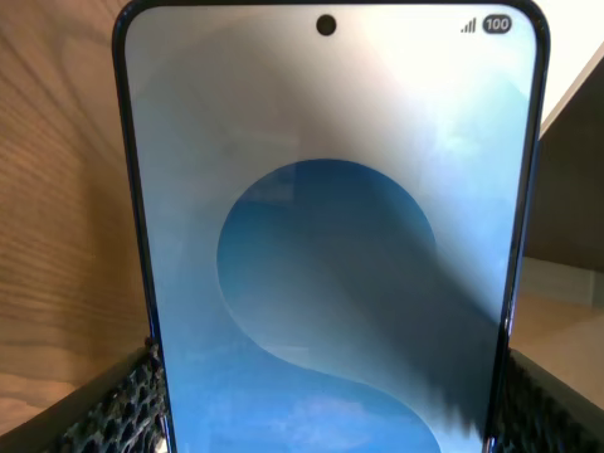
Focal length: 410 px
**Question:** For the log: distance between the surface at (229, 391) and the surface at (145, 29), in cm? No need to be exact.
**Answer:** 7 cm

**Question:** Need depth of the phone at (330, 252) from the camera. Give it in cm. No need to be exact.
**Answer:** 8 cm

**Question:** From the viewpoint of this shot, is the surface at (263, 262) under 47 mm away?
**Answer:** nope

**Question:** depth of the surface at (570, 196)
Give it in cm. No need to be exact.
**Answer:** 94 cm

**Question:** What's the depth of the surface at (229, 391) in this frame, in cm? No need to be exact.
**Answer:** 9 cm

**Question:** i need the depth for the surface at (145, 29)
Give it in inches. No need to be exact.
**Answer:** 3 in

